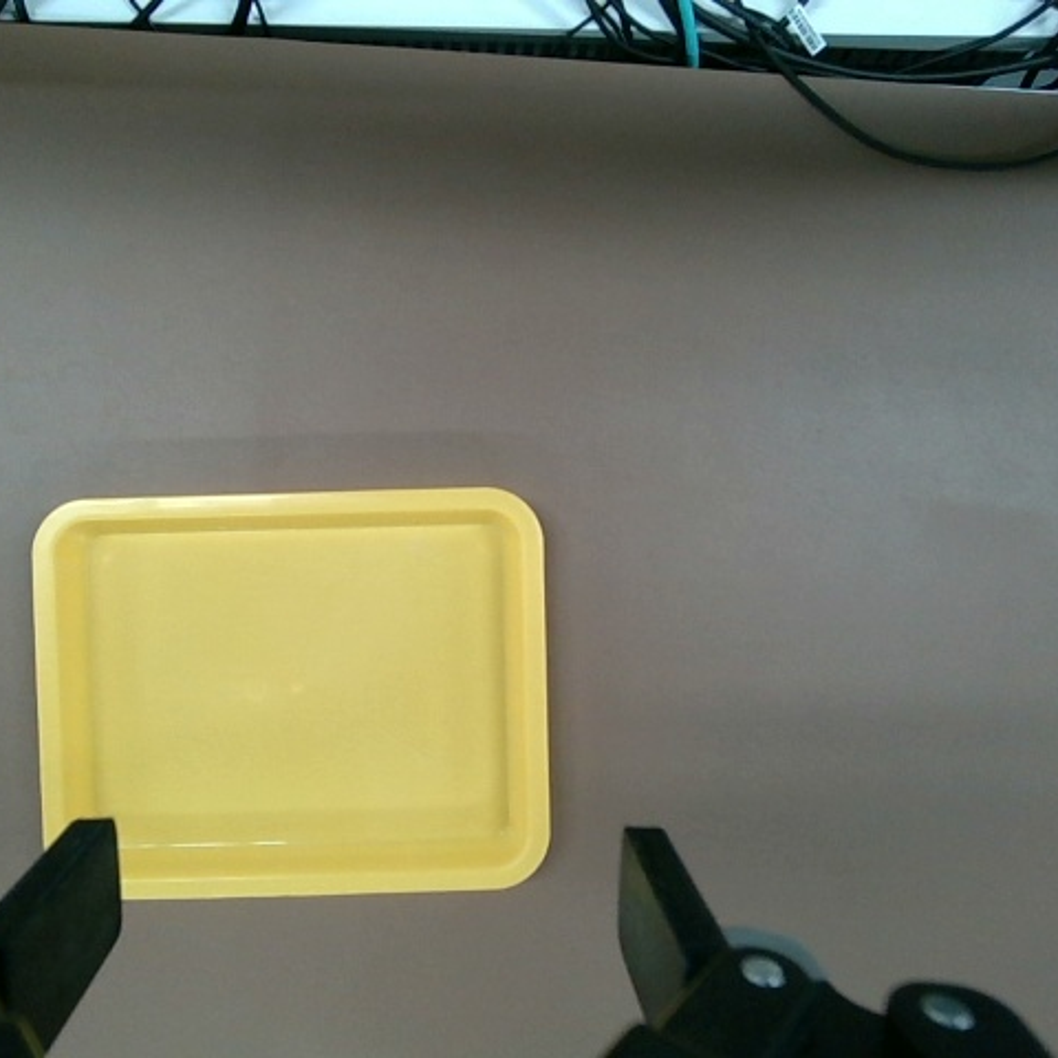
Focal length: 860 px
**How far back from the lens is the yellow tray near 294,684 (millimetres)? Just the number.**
583

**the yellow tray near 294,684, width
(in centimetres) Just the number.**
33.1

